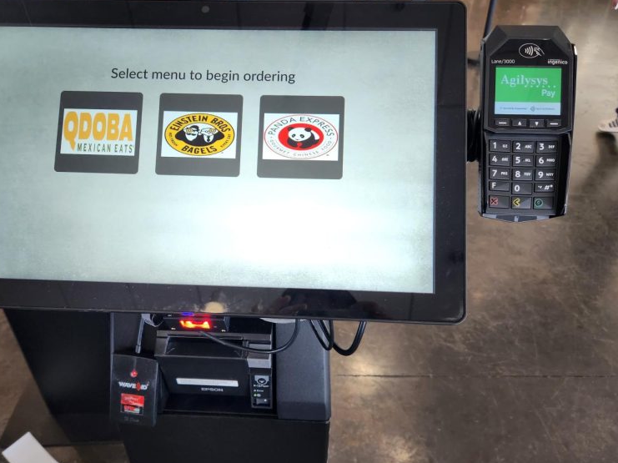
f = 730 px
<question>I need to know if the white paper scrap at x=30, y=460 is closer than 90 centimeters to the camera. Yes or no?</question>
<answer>No.</answer>
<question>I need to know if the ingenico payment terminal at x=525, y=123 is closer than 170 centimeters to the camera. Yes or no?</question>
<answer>Yes.</answer>
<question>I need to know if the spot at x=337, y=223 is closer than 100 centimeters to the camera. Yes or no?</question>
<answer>Yes.</answer>
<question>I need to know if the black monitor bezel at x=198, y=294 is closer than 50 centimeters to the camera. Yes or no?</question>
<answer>No.</answer>
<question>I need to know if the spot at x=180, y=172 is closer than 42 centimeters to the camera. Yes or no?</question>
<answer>No.</answer>
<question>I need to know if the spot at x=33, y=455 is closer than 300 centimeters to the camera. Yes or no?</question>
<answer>Yes.</answer>
